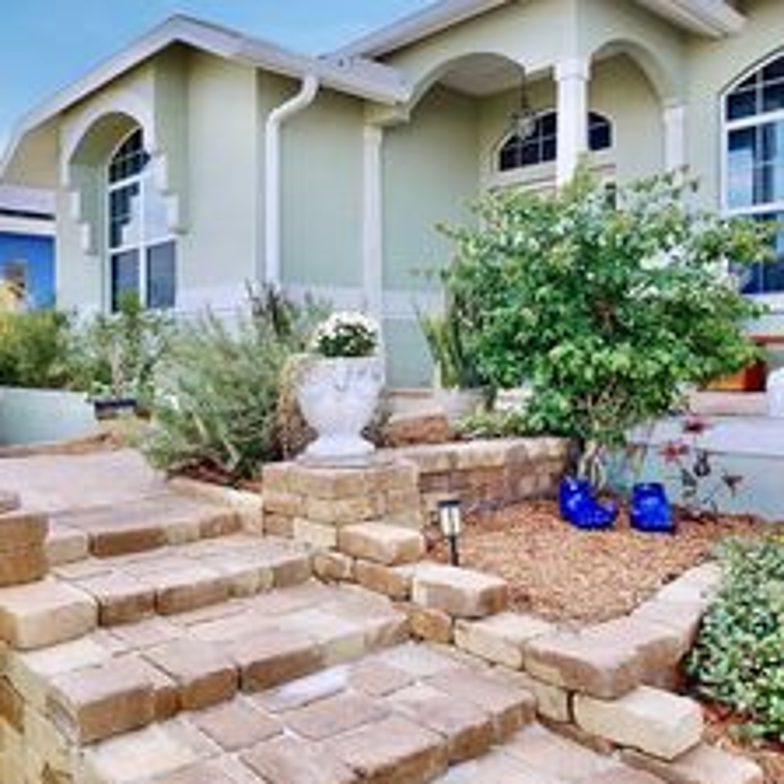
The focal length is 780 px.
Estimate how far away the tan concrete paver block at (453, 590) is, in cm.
289.6
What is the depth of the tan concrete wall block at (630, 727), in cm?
230.3
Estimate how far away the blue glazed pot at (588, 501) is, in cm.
423.8
